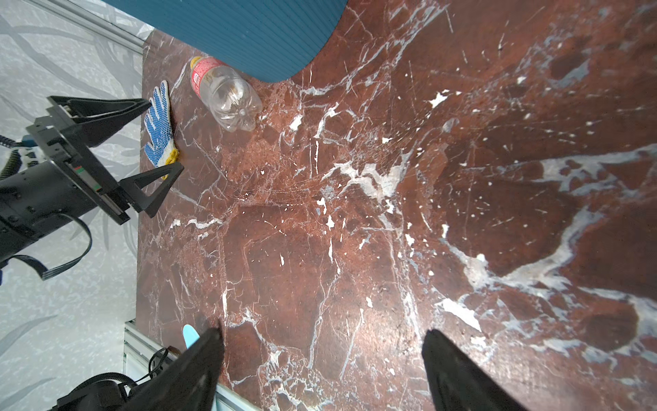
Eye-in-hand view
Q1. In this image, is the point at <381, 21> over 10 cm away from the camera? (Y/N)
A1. Y.

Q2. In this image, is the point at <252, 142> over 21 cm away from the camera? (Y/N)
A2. Y.

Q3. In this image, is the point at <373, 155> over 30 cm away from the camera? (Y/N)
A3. N.

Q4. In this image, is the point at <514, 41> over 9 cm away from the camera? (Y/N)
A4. Y.

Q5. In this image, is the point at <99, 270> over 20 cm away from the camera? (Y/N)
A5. Y.

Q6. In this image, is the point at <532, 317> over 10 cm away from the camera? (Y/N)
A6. Y.

